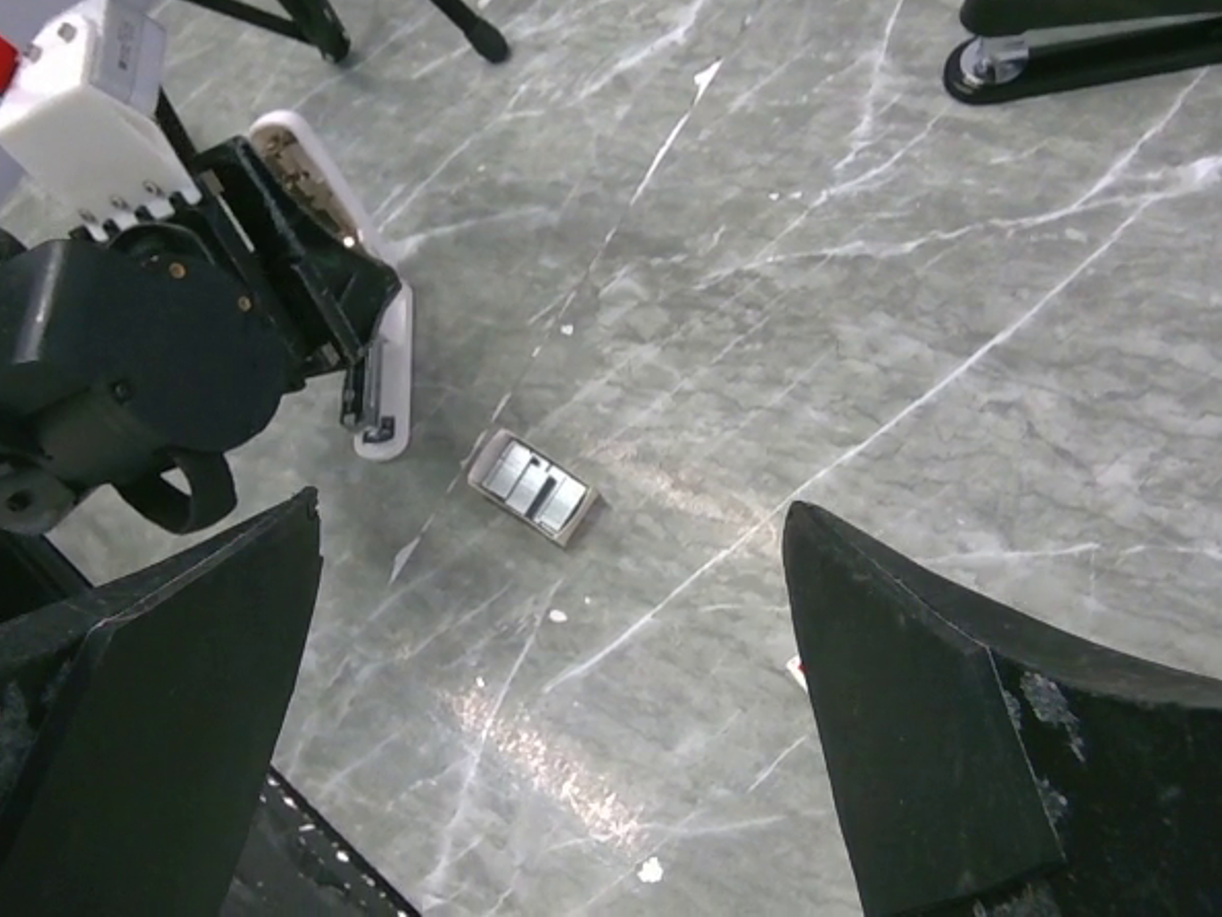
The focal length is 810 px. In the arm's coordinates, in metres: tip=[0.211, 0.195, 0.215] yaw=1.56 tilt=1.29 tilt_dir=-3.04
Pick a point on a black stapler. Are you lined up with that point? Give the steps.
Black stapler: at (1091, 11)
Going straight down, the gripper lands at: (754, 649)
Offset right in the picture ≈ 0.165 m
Offset up in the picture ≈ 0.242 m
Picture right, in the arm's axes = (cos(yaw), sin(yaw)) = (cos(1.56), sin(1.56)) = (0.011, 1.000)
Picture up, in the arm's axes = (-sin(yaw), cos(yaw)) = (-1.000, 0.011)
Move = offset right × picture right + offset up × picture up = 0.165 × (0.011, 1.000) + 0.242 × (-1.000, 0.011) = (-0.240, 0.168) m
Target = tip + move = (0.211, 0.195) + (-0.240, 0.168) = (-0.029, 0.363) m
Length of the move = √((-0.240)² + 0.168²) = 0.293 m
Lined up (within 0.02 m)? 0.293 ≥ 0.02, so no
